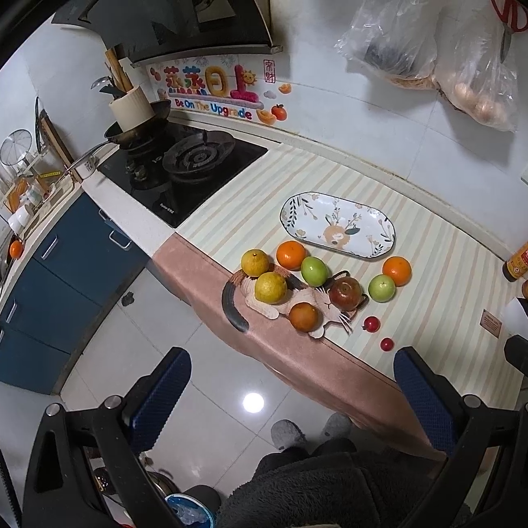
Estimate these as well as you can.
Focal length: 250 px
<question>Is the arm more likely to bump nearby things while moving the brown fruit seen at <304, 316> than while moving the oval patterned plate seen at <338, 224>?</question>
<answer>no</answer>
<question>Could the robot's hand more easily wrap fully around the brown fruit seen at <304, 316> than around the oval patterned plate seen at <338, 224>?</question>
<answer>yes</answer>
